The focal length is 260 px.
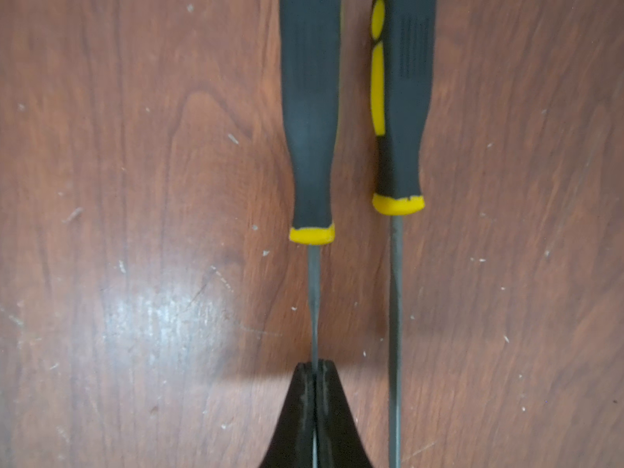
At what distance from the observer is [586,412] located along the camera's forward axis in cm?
12.4

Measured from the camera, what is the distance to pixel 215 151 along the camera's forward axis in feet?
0.275

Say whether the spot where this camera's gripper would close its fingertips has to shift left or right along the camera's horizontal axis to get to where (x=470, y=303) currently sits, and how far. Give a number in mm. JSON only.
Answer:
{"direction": "right", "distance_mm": 61}

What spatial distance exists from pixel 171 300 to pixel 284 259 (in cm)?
4.2

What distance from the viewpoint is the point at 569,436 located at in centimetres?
12.7

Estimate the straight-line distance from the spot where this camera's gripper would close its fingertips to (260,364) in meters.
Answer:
0.023

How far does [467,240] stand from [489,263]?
14 millimetres

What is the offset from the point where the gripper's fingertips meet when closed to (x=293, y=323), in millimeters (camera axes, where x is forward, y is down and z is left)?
(4, -18, 9)

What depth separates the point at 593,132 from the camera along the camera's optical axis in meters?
0.093

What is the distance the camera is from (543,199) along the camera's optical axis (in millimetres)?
98

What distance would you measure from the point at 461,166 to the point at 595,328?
0.097 m

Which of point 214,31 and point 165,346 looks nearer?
point 214,31

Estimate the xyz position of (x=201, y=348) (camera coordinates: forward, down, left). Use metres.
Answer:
(0.099, 0.040, 0.041)

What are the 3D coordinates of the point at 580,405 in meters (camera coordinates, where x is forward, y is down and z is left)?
(0.123, 0.076, -0.127)

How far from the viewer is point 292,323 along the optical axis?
100 millimetres

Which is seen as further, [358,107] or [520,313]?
[520,313]

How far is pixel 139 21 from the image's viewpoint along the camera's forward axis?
75mm

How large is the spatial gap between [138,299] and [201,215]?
36mm

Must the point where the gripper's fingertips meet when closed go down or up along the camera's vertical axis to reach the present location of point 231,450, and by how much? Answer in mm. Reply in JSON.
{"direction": "down", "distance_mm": 34}

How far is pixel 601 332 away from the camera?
0.114 meters

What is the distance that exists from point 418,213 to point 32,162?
0.409 ft

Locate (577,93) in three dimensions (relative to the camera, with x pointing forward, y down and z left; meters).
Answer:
(0.089, -0.046, -0.093)

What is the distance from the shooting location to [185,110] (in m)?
0.081

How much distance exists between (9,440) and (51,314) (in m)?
0.054
